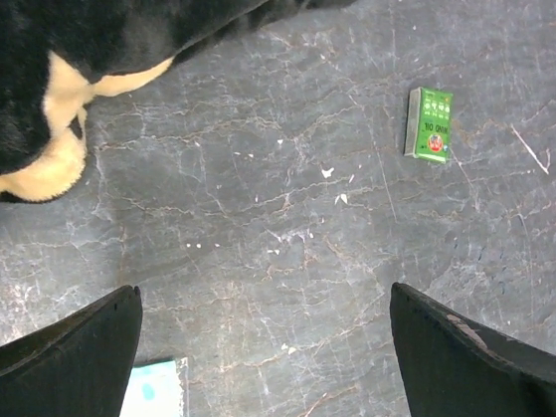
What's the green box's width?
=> 3.6cm
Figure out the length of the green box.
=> 5.8cm
